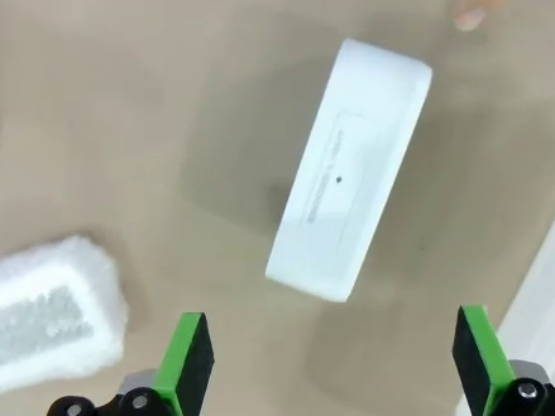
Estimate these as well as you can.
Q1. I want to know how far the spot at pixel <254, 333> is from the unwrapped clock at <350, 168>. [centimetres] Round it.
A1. Around 17 cm

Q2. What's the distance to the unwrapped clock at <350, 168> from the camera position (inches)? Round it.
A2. Around 9 in

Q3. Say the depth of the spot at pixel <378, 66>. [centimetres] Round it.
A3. Around 21 cm

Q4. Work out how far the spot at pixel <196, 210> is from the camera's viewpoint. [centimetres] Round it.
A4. Around 31 cm

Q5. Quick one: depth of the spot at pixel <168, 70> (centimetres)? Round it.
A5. Around 29 cm

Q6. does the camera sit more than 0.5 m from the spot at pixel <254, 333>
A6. No

